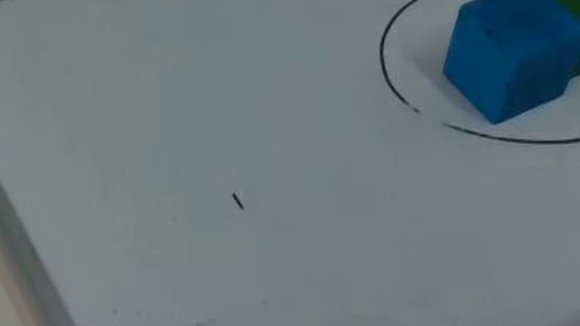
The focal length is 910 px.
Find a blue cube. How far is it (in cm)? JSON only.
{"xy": [517, 45], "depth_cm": 48.3}
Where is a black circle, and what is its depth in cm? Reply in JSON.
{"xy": [455, 127], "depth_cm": 51.6}
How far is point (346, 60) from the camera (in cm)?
55.5
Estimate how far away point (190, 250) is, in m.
0.47
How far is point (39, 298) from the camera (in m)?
0.45
